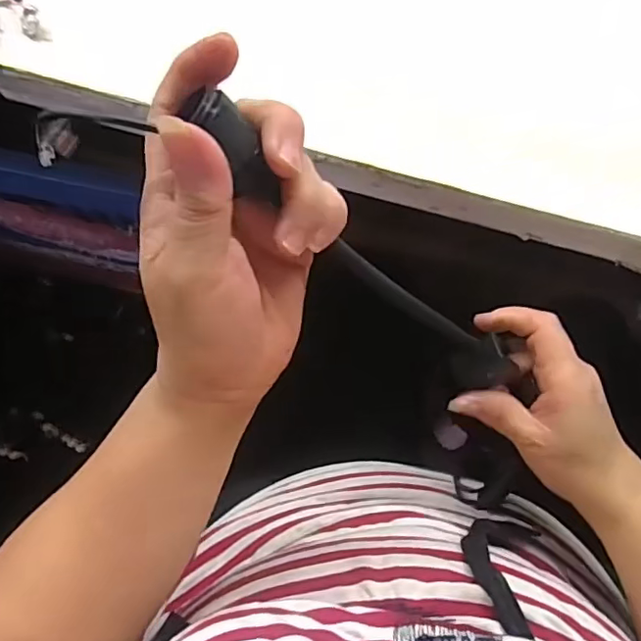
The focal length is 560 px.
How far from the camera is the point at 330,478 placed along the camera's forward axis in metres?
0.40

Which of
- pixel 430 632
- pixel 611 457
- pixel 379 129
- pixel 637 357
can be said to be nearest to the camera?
pixel 430 632

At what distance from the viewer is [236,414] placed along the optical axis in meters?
0.24

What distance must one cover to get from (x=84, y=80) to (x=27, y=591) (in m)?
0.27

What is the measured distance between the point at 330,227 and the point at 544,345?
0.15 m

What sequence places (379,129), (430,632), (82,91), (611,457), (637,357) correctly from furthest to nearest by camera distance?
(637,357)
(379,129)
(82,91)
(611,457)
(430,632)

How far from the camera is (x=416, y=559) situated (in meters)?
0.29

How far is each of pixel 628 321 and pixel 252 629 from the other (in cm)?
101.2

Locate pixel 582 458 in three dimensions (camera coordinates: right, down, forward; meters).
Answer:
(0.146, 0.078, 0.303)

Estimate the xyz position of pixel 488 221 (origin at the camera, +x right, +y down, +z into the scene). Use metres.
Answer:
(0.096, -0.054, 0.322)

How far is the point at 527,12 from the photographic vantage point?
354mm

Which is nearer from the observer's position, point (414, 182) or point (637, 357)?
point (414, 182)

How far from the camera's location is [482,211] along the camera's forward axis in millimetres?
319

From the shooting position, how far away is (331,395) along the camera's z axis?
0.48 metres

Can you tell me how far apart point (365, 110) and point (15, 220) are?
48.3 cm

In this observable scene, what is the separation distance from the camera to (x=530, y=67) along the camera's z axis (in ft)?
1.17

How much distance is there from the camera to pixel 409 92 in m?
0.37

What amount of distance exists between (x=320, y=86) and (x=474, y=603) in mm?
311

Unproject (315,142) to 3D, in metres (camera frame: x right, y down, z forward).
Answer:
(-0.003, -0.111, 0.369)

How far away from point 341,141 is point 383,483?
23.5 centimetres

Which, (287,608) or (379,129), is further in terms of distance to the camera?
(379,129)

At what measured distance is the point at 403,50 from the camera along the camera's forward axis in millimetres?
362
